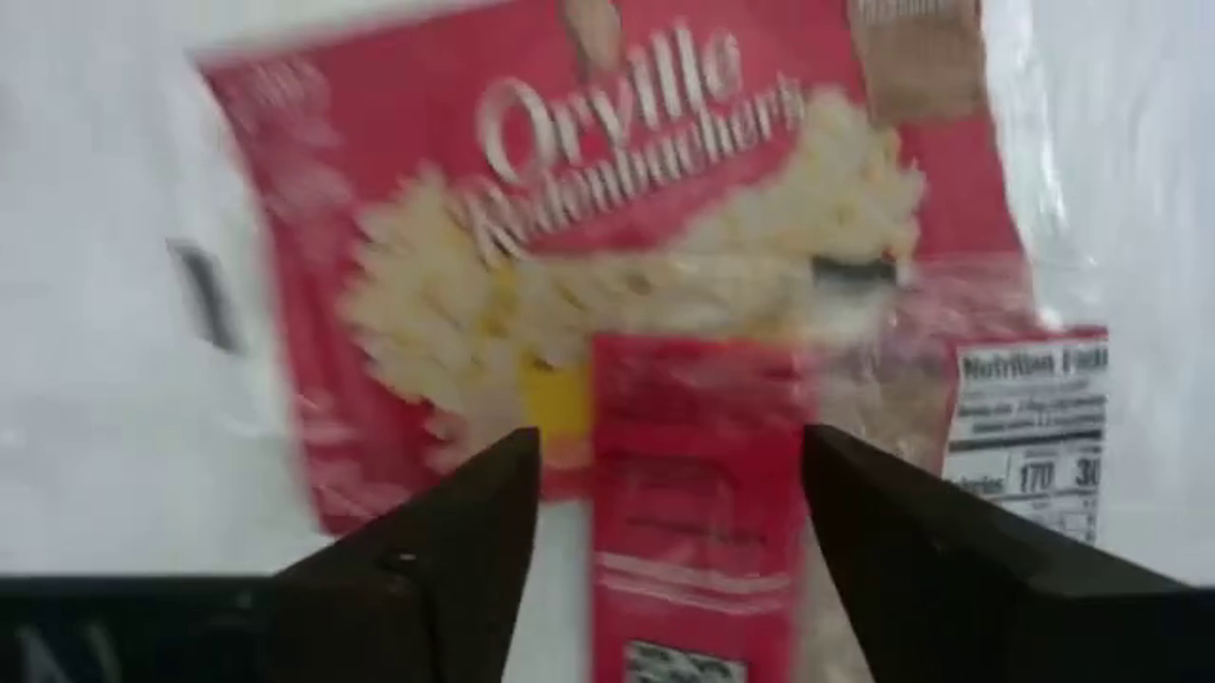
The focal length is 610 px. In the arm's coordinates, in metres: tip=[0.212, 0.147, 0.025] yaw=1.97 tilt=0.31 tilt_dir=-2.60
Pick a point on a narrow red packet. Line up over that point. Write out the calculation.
Narrow red packet: pixel (695, 496)
Spot straight below the gripper: (669, 445)
Offset right in the image ≈ 0.005 m
Offset up in the image ≈ -0.009 m
Image right, in the arm's axes = (cos(yaw), sin(yaw)) = (cos(1.97), sin(1.97)) = (-0.389, 0.921)
Image up, in the arm's axes = (-sin(yaw), cos(yaw)) = (-0.921, -0.389)
Move = offset right * image right + offset up * image up = 0.005 * (-0.389, 0.921) + (-0.009) * (-0.921, -0.389) = (0.006, 0.008) m
New position = tip + move = (0.212, 0.147) + (0.006, 0.008) = (0.218, 0.155) m
Distance to move = sqrt(0.006^2 + 0.008^2) = 0.010 m
Lined up to begin with (within 0.02 m)? 0.010 < 0.02, so yes
